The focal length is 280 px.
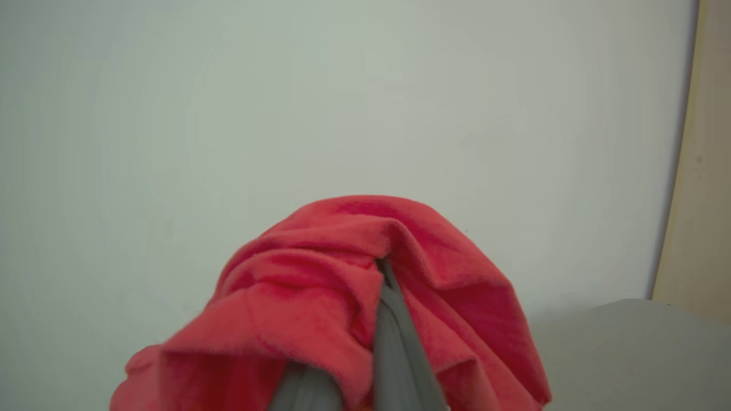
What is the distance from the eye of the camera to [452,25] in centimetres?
52.3

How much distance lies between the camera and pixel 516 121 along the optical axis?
0.597 metres

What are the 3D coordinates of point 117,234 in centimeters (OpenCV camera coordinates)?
(-40.0, 0.9, 43.4)

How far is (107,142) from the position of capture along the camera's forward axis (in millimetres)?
409

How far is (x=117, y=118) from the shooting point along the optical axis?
0.407 m

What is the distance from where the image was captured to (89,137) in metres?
0.401

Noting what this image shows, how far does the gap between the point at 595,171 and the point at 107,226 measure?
1.053m

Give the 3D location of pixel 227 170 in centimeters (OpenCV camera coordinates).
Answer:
(-23.1, -9.7, 46.3)

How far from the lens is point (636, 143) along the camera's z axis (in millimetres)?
729

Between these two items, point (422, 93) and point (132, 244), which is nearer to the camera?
point (132, 244)

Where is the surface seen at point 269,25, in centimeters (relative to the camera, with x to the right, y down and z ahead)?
(-15.5, -33.2, 44.1)

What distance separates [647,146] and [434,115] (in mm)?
704

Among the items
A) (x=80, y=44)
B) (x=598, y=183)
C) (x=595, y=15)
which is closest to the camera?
(x=80, y=44)

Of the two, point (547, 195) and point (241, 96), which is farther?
point (547, 195)

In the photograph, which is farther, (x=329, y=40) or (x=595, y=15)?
(x=595, y=15)

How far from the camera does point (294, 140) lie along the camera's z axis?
19.08 inches

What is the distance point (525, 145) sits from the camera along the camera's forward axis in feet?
2.020

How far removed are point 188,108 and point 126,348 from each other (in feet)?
1.393

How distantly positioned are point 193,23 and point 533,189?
0.738m

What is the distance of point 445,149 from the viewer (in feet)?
1.853

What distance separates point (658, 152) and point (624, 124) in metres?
0.206

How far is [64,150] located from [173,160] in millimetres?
154

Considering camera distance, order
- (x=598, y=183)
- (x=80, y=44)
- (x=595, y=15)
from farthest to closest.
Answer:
(x=598, y=183), (x=595, y=15), (x=80, y=44)
